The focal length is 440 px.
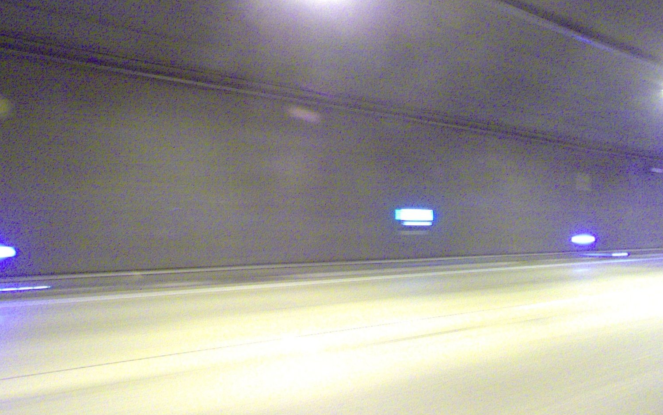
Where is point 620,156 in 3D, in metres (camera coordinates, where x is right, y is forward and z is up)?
(13.01, 20.34, 2.20)

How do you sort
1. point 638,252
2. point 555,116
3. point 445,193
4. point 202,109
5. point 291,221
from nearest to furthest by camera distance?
1. point 202,109
2. point 291,221
3. point 445,193
4. point 555,116
5. point 638,252

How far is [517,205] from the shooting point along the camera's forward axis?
16155 millimetres

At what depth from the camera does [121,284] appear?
7830 millimetres

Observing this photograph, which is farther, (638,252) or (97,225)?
(638,252)

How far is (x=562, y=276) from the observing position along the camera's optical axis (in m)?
10.9

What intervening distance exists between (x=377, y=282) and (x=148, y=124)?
231 inches

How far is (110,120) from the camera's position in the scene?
8826 millimetres

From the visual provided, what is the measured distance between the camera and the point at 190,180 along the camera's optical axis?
9717 millimetres

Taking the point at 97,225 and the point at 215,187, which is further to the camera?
the point at 215,187

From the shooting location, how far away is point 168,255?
9363mm

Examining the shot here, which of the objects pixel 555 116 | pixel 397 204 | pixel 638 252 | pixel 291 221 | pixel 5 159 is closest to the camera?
pixel 5 159

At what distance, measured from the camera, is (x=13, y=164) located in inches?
310

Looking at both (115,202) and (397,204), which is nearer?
(115,202)

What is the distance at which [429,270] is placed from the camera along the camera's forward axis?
37.2ft

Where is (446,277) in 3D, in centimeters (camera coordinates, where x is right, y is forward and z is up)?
(265, 1020, -156)

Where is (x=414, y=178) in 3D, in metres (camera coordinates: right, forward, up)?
(2.52, 13.45, 0.85)

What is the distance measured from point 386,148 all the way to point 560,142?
881 cm

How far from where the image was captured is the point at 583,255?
1645cm

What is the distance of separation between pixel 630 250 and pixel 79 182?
20.1 metres

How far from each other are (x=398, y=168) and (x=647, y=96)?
751 cm

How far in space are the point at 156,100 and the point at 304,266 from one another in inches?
197

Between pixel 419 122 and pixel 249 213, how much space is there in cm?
624
